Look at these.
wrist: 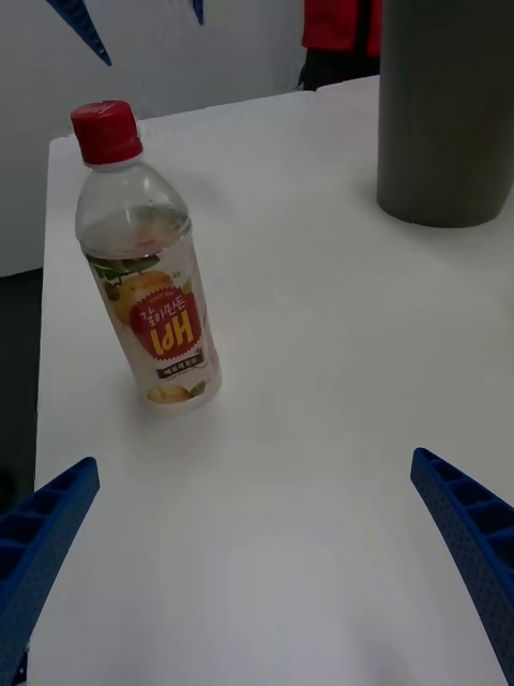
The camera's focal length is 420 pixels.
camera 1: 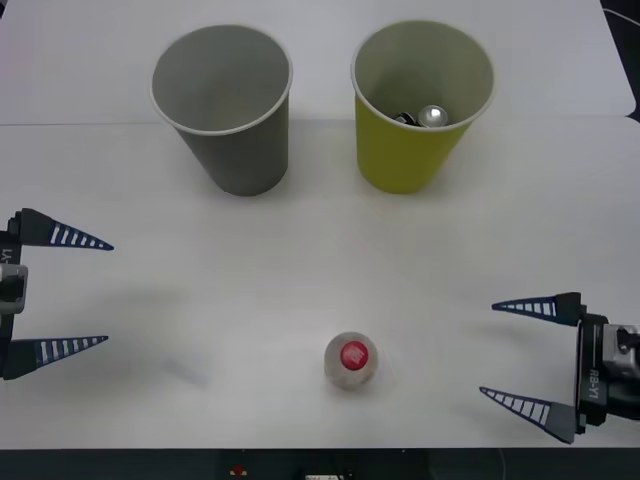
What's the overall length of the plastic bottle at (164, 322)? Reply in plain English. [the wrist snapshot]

Physically, the plastic bottle at (164, 322) is about 197 mm in length.

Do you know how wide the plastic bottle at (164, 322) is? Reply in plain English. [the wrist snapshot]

The estimated width of the plastic bottle at (164, 322) is 62 mm.

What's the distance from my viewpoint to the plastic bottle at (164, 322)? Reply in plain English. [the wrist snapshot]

From where the picture was taken, the plastic bottle at (164, 322) is about 265 mm away.

